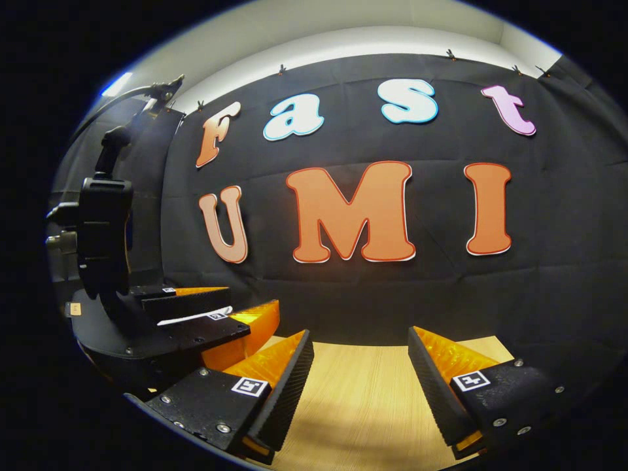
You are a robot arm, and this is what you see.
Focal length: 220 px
Which object, point [183, 243] or point [464, 330], has more distance to the camera? Answer: point [183, 243]
Quick one: depth of point [380, 303] (cm)? Number only. Answer: 61.3
Looking at this photo, what's the depth of point [298, 358] (cm)? Number only. Answer: 10.9
